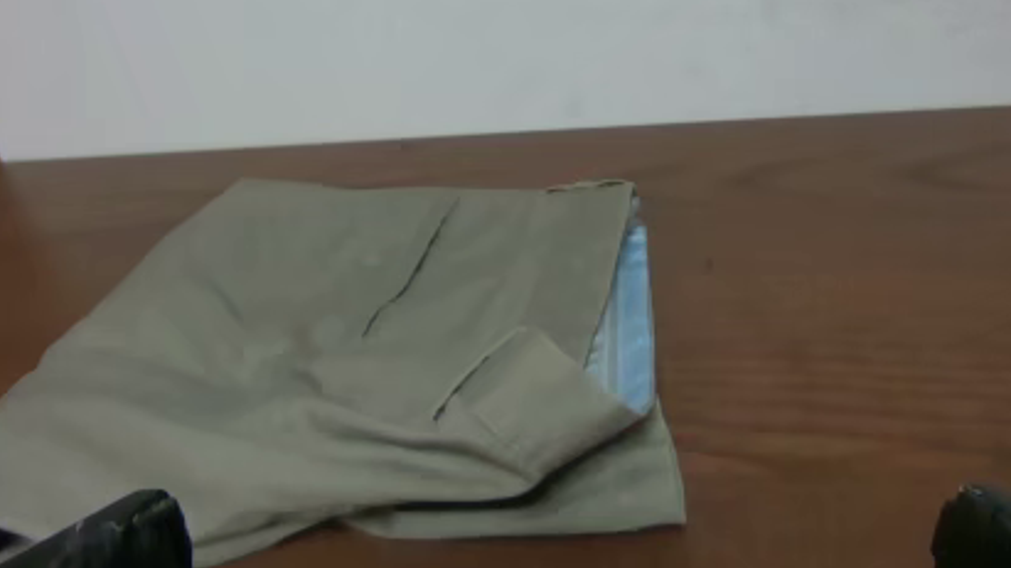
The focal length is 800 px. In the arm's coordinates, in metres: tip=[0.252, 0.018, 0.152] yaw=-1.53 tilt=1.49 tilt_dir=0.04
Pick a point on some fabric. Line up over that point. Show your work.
Fabric: pixel (321, 372)
Spot straight below the gripper: below the picture
Gap right in the picture: about -0.117 m
Gap up in the picture: about 0.208 m
Picture right, in the arm's axes = (cos(yaw), sin(yaw)) = (cos(-1.53), sin(-1.53)) = (0.041, -0.999)
Picture up, in the arm's axes = (-sin(yaw), cos(yaw)) = (0.999, 0.041)
Move = gap right * picture right + gap up * picture up = -0.117 * (0.041, -0.999) + 0.208 * (0.999, 0.041) = (0.203, 0.125) m
New position = tip + move = (0.252, 0.018) + (0.203, 0.125) = (0.455, 0.143) m
Distance to move = sqrt(0.203^2 + 0.125^2) = 0.238 m
Lined up already (within 0.02 m)? 0.238 >= 0.02, so no
